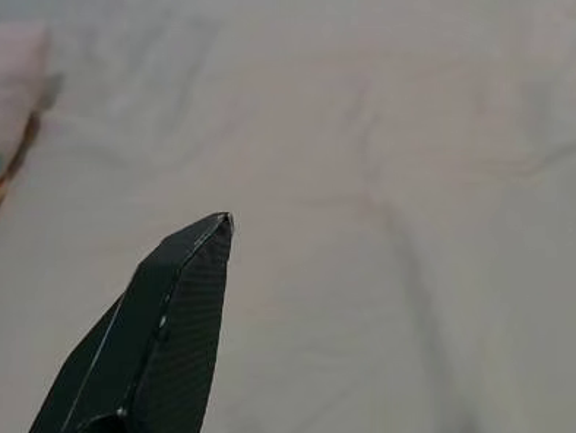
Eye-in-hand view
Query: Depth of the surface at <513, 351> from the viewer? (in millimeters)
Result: 221 mm
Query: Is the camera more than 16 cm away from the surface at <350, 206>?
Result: yes
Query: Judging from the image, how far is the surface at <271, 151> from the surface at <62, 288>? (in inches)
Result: 5.3 in
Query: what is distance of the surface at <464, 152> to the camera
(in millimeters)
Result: 307 mm
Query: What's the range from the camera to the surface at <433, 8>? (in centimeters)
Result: 43.6 cm
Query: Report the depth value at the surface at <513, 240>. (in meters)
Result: 0.256 m
